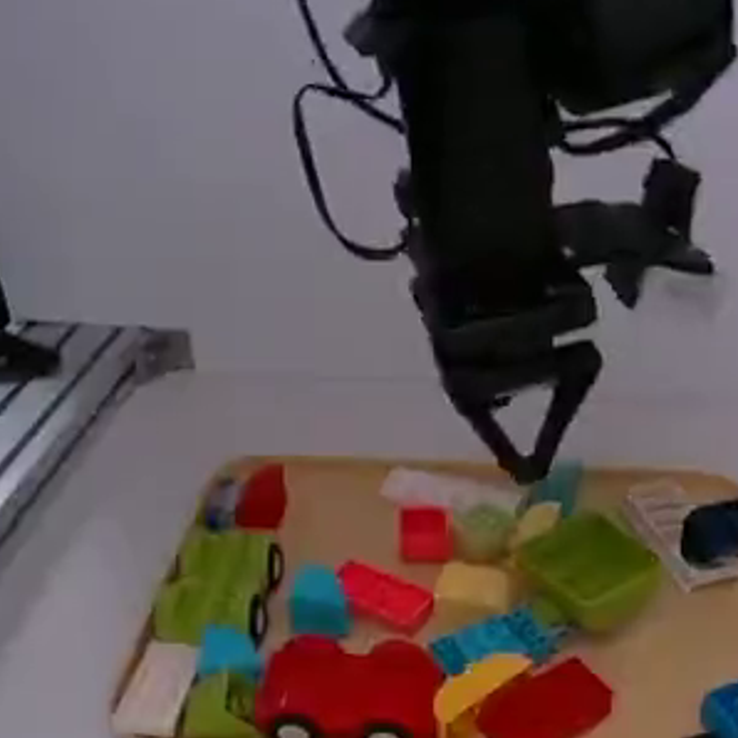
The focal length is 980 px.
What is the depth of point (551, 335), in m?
0.400
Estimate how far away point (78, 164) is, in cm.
74.3
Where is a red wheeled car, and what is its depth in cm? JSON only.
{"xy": [320, 694], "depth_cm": 50.2}
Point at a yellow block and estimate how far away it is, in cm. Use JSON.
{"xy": [464, 583], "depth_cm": 59.1}
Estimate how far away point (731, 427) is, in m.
0.758
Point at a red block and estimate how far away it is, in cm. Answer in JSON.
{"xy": [551, 707], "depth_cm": 50.7}
